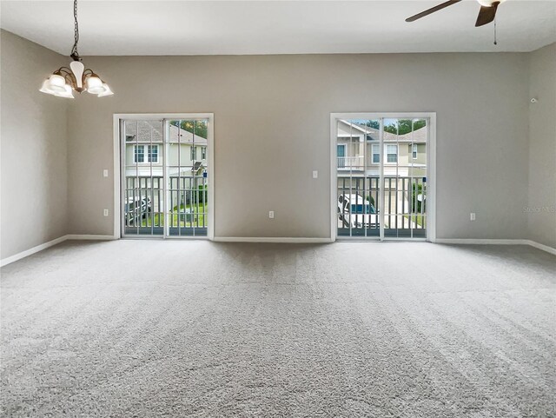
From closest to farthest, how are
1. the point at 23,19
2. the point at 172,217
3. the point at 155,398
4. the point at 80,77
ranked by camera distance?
the point at 155,398
the point at 80,77
the point at 23,19
the point at 172,217

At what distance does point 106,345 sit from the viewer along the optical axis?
2598 mm

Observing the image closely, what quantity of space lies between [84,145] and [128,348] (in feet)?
15.3

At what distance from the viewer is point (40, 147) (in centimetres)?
549

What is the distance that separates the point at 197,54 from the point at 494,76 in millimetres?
4618

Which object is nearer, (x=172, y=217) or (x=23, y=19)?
(x=23, y=19)

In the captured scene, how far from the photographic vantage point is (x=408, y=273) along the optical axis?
4.40 metres

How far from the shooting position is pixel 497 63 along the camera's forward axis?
229 inches

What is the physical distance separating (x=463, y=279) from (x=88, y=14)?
5.17 metres

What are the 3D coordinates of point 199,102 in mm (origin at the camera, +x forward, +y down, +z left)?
(6098, -1704, 1264)

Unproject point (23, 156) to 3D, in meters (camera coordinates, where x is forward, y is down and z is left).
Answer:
(5.14, -0.71, 3.44)

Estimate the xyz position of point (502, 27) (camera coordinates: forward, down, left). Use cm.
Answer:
(477, -228, -282)

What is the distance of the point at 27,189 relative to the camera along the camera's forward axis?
5.23m

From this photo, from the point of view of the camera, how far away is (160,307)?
3340mm

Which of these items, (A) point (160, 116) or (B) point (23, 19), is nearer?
(B) point (23, 19)

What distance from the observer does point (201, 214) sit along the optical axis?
644 cm

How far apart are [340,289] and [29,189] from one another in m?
4.47

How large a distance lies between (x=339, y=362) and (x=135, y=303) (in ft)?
6.51

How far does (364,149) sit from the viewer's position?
242 inches

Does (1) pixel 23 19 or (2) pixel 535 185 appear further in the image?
(2) pixel 535 185

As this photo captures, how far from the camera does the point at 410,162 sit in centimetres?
612

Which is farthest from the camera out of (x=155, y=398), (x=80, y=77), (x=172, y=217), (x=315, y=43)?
(x=172, y=217)

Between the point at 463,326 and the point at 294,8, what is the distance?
358 cm
